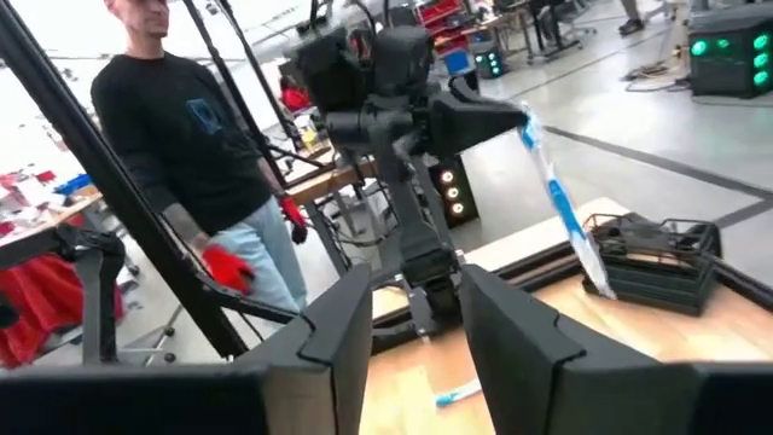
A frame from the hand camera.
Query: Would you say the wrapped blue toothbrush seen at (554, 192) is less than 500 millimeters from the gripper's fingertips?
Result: Yes
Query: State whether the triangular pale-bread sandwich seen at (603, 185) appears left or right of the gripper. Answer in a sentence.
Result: The camera can't see the triangular pale-bread sandwich from here.
